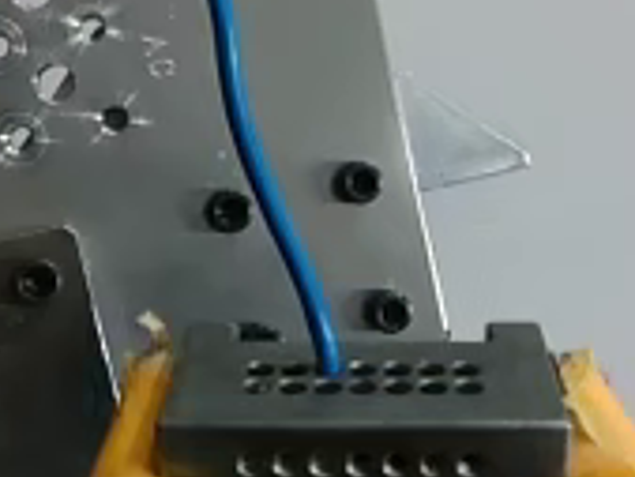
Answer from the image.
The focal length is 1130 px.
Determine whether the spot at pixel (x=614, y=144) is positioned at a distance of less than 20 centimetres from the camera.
No
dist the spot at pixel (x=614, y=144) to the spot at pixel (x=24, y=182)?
Around 14.3 centimetres
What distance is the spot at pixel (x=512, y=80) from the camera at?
Around 27.6 centimetres
